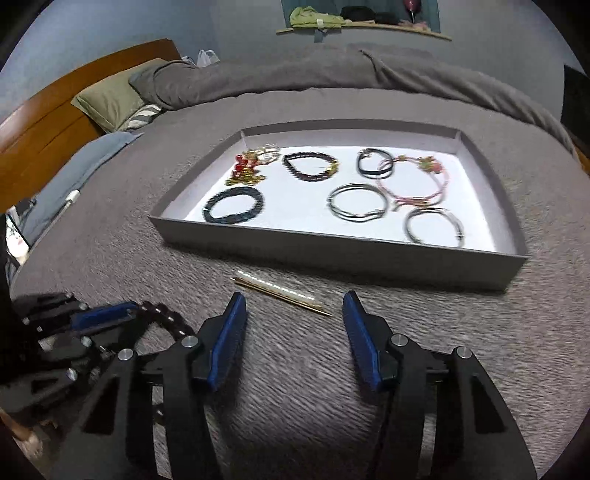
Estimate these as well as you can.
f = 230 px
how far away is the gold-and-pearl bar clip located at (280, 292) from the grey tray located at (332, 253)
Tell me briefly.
Estimated: 3.9 centimeters.
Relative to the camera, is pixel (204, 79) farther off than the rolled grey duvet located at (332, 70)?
Yes.
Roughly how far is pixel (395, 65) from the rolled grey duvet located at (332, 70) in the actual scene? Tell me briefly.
I'd say 18.6 centimeters.
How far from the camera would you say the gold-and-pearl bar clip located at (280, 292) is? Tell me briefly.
I'd estimate 13.5 centimeters.
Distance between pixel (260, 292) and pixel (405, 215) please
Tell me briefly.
roughly 12.2 centimeters
